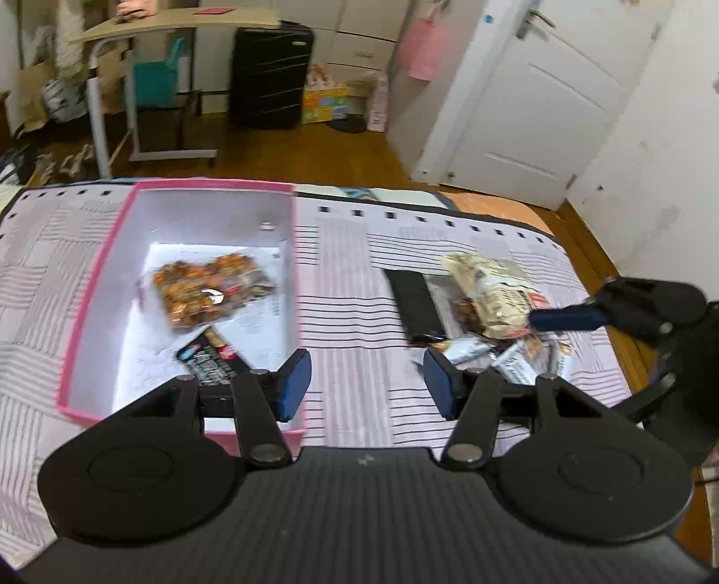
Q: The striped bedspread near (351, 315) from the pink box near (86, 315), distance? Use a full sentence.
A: Taking depth into account, the striped bedspread near (351, 315) and the pink box near (86, 315) are 28.8 cm apart.
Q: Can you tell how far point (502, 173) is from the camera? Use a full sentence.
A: In this image, the depth of point (502, 173) is roughly 145.6 cm.
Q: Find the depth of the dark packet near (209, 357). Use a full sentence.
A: From the lens, the dark packet near (209, 357) is about 30.6 cm away.
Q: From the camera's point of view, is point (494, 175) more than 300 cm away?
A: No.
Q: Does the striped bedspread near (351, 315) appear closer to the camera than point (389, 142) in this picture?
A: Yes.
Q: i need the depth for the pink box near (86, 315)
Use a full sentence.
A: The camera sees the pink box near (86, 315) at a depth of 21.4 cm.
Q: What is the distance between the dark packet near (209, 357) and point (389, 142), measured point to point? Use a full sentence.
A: The real-world distance between the dark packet near (209, 357) and point (389, 142) is approximately 156.4 cm.
